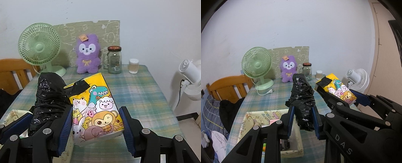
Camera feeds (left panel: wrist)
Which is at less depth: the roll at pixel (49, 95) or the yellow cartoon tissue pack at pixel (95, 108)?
yellow cartoon tissue pack
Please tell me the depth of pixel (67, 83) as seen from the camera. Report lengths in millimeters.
577
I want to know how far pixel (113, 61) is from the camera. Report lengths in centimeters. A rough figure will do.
60
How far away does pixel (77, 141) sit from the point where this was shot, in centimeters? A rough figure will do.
10
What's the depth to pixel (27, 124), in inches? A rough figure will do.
5
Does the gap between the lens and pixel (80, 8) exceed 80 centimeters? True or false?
false
